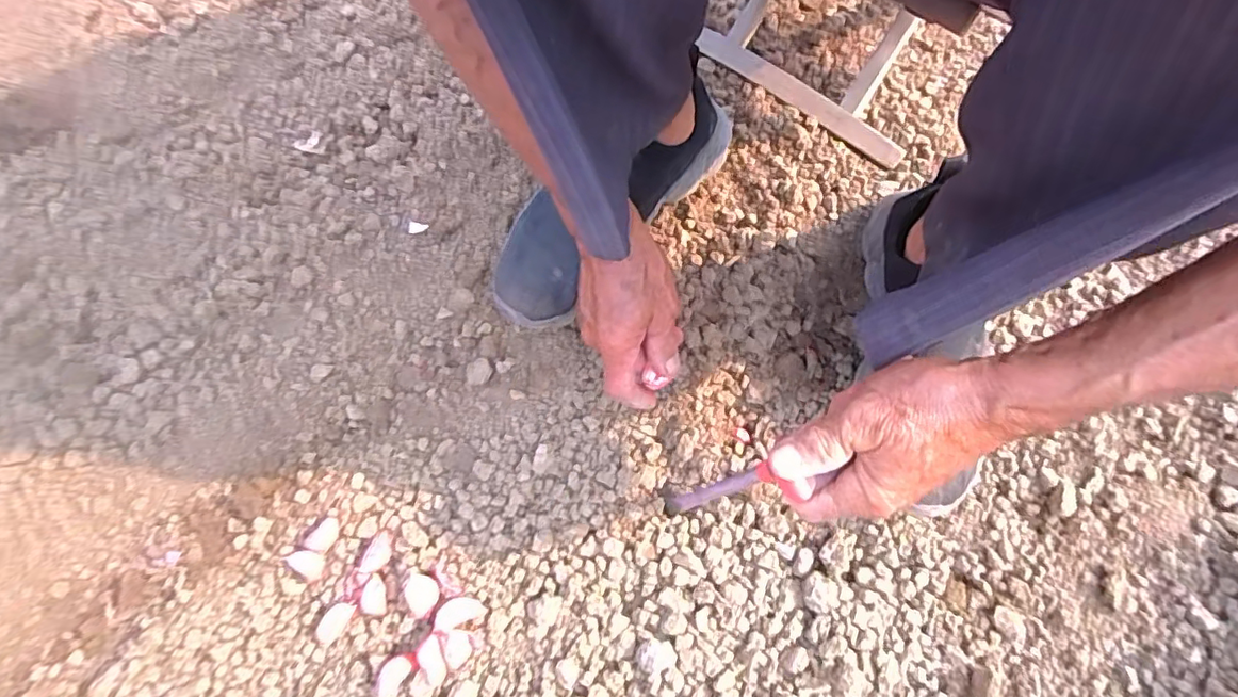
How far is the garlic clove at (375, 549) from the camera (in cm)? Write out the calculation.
Opposite edges: (387, 531), (363, 573)
Actual size: about 3.7 cm
Size in pixels = sqrt((387 - 363)^2 + (573 - 531)^2) = 48 px
Focal length: about 620 px
Distance = focal length * actual size / size in pixels = 620 * 3.7 / 48 = 47.8 cm
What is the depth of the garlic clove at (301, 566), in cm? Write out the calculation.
Opposite edges: (283, 563), (325, 563)
Actual size: about 3.1 cm
Size in pixels = 325 - 283 = 42 px
Distance = focal length * actual size / size in pixels = 620 * 3.1 / 42 = 45.8 cm
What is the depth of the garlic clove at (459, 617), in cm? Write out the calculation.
Opposite edges: (433, 629), (483, 605)
Actual size: about 4.0 cm
Size in pixels = sqrt((483 - 433)^2 + (629 - 605)^2) = 55 px
Distance = focal length * actual size / size in pixels = 620 * 4.0 / 55 = 45.1 cm
